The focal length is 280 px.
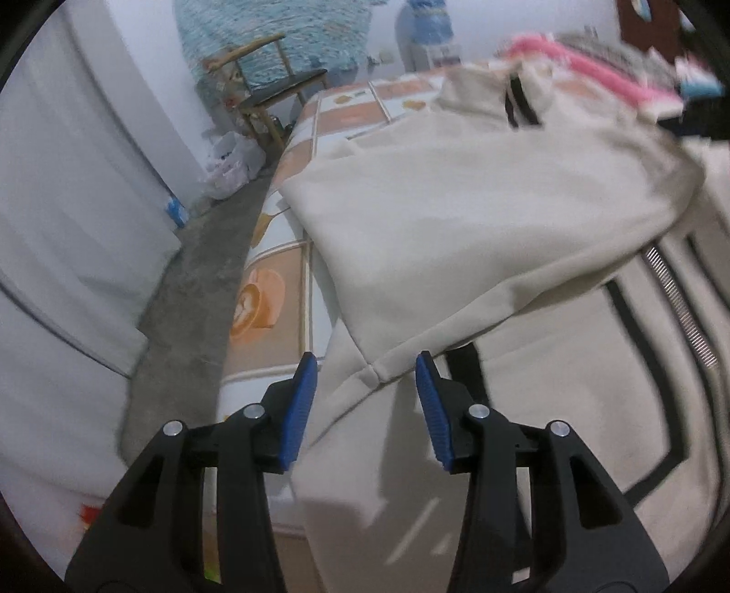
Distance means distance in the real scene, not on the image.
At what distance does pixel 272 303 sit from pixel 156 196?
5.422 ft

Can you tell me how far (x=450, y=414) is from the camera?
3.01 inches

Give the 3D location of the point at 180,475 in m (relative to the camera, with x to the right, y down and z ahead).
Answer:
(-0.047, 0.047, 0.047)

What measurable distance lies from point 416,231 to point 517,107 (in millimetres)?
228

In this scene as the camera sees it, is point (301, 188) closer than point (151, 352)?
Yes

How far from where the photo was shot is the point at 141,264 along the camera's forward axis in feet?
3.326

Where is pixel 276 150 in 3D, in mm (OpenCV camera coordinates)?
(-535, -827, 1449)

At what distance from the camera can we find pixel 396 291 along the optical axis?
0.486ft

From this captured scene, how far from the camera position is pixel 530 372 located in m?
0.117

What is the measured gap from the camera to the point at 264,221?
0.822 ft

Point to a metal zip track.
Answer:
(680, 301)

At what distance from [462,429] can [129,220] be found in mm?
1504

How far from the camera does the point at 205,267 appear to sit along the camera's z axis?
3.452 feet

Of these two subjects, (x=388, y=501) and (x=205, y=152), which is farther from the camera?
(x=205, y=152)

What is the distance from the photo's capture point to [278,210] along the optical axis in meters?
0.249

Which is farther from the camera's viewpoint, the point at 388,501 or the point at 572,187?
the point at 572,187

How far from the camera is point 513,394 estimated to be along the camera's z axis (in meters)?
0.114

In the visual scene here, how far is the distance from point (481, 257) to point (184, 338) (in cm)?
105.8
